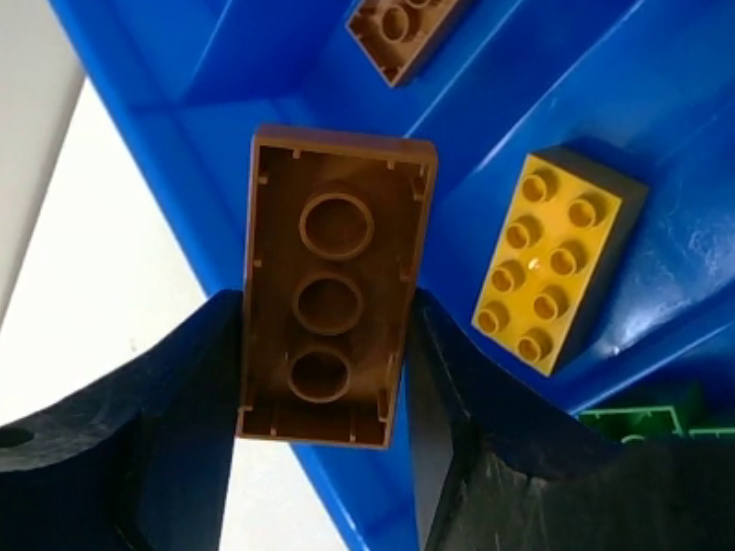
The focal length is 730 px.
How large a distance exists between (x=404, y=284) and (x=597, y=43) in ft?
0.390

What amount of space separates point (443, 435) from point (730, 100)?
0.504ft

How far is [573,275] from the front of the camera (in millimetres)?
212

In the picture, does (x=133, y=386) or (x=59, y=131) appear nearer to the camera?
(x=133, y=386)

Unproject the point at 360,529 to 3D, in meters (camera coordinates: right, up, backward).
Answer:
(-0.002, -0.074, -0.217)

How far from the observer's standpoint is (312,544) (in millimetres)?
390

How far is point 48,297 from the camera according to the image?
575mm

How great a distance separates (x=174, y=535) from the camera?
89mm

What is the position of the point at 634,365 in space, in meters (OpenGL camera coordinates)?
(0.078, -0.026, -0.215)

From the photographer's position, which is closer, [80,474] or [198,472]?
[80,474]

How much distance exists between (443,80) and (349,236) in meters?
0.139

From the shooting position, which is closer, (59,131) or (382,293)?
(382,293)

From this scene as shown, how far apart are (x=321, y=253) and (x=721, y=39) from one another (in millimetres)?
130

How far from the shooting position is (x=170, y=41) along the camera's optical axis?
282 mm

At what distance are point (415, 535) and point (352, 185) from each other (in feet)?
0.446

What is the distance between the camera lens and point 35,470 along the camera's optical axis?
5.6cm

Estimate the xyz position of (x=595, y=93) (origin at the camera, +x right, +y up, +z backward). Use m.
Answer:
(0.068, 0.055, -0.213)

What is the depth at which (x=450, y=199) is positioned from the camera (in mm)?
262

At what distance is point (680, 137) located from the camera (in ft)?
0.654

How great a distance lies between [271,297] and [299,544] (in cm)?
29.7

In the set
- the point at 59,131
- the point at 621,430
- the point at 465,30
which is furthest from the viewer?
the point at 59,131

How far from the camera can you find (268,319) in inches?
5.41

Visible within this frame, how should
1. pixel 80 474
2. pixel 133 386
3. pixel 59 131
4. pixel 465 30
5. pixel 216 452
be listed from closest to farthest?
pixel 80 474, pixel 133 386, pixel 216 452, pixel 465 30, pixel 59 131
